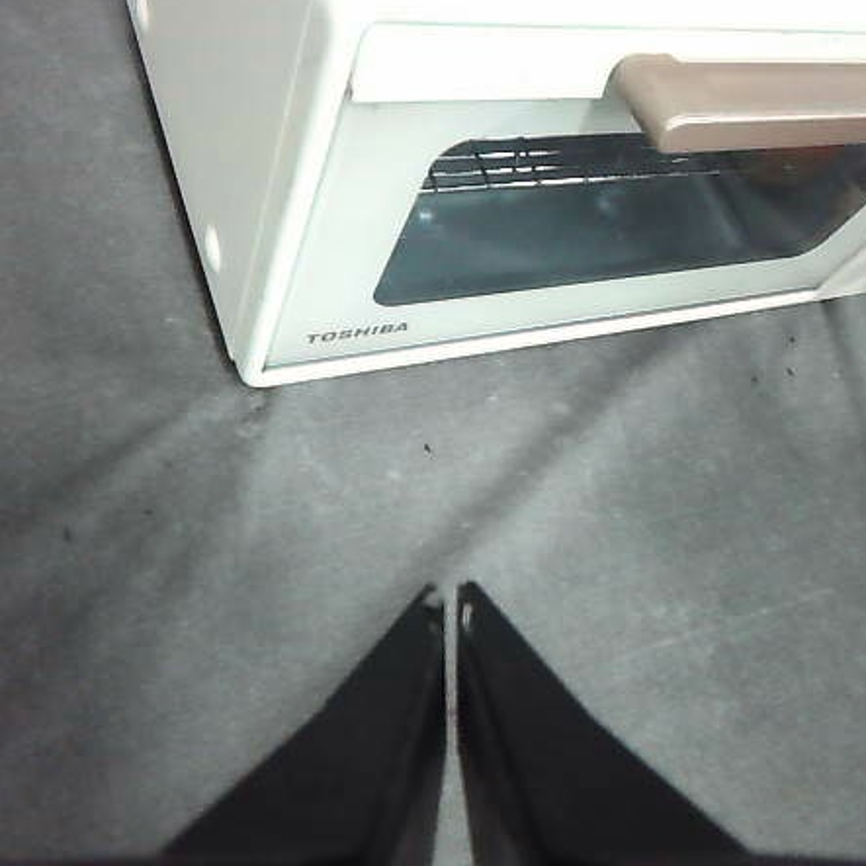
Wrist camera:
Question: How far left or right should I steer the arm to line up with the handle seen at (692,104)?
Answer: Roughly 6.1 centimeters to the right for the handle seen at (692,104).

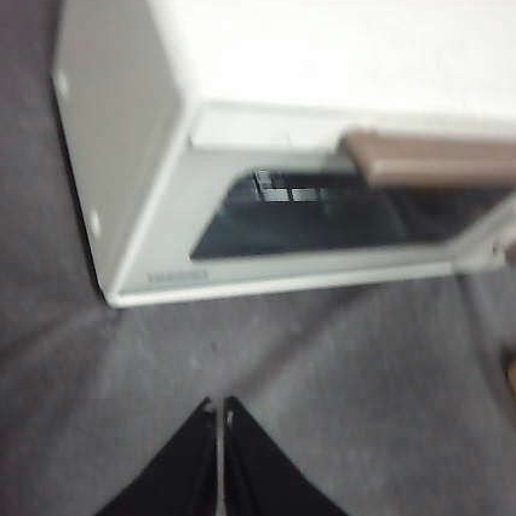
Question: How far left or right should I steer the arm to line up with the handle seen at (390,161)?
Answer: Roughly 7.4 centimeters to the right for the handle seen at (390,161).

